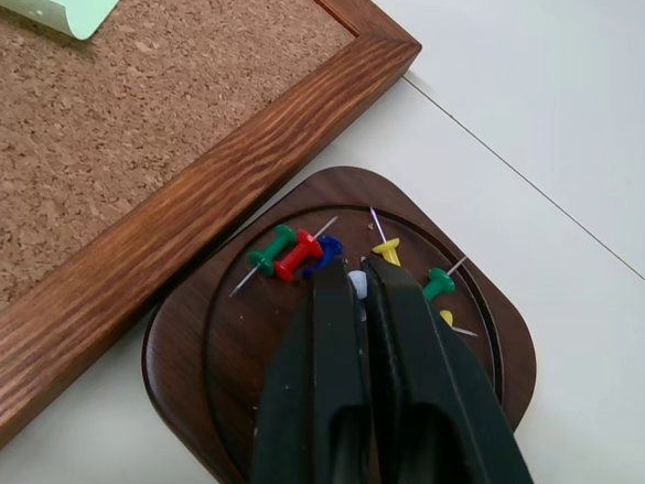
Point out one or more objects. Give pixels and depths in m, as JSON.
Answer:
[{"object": "small dark brown tray", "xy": [184, 344], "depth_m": 0.097}]

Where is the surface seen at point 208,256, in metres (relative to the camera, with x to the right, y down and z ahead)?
(-0.029, 0.004, 0.109)

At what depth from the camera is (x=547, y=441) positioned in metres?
0.13

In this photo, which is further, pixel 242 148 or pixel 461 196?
pixel 461 196

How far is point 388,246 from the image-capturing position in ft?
0.40

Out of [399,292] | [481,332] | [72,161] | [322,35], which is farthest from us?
[322,35]

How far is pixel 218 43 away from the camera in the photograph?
5.16 inches

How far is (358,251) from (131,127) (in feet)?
0.23

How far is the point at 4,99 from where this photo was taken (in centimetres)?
10.2

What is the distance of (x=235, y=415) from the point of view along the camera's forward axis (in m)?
0.10

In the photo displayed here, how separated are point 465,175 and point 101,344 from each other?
0.13 m

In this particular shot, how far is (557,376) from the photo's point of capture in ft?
0.47

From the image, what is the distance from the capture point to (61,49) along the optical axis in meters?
0.11

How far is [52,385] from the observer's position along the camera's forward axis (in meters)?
0.09

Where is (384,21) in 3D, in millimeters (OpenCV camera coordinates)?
(23, -81, 157)

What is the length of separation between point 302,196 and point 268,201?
1.1cm

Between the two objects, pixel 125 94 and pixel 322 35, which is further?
pixel 322 35
